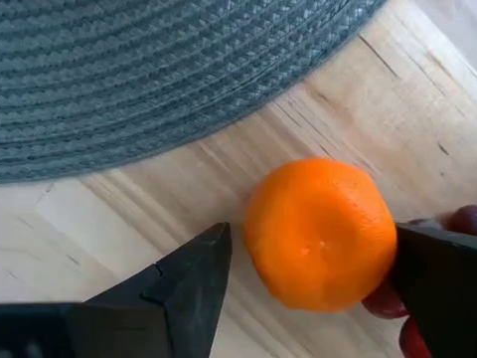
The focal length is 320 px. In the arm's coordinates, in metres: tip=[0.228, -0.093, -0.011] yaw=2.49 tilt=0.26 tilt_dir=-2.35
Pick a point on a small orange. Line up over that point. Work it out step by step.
Small orange: at (319, 228)
Where the gripper would land: (309, 234)
Error right in the picture ≈ -0.001 m
Error up in the picture ≈ 0.009 m
Picture right, in the arm's axes = (cos(yaw), sin(yaw)) = (cos(2.49), sin(2.49)) = (-0.795, 0.606)
Picture up, in the arm's axes = (-sin(yaw), cos(yaw)) = (-0.606, -0.795)
Move = error right × picture right + error up × picture up = -0.001 × (-0.795, 0.606) + 0.009 × (-0.606, -0.795) = (-0.005, -0.008) m
Goal = tip + move = (0.228, -0.093) + (-0.005, -0.008) = (0.223, -0.101) m
Distance to move = √((-0.005)² + (-0.008)²) = 0.009 m
Lined up before moving (within 0.02 m)? 0.009 < 0.02, so yes
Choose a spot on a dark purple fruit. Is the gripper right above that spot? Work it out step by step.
Dark purple fruit: at (474, 220)
Where the gripper would land: (309, 234)
Error right in the picture ≈ 0.053 m
Error up in the picture ≈ 0.006 m
Picture right, in the arm's axes = (cos(yaw), sin(yaw)) = (cos(2.49), sin(2.49)) = (-0.795, 0.606)
Picture up, in the arm's axes = (-sin(yaw), cos(yaw)) = (-0.606, -0.795)
Move = error right × picture right + error up × picture up = 0.053 × (-0.795, 0.606) + 0.006 × (-0.606, -0.795) = (-0.046, 0.027) m
Goal = tip + move = (0.228, -0.093) + (-0.046, 0.027) = (0.182, -0.066) m
Distance to move = √((-0.046)² + 0.027²) = 0.053 m
Lined up (within 0.02 m)? 0.053 ≥ 0.02, so no
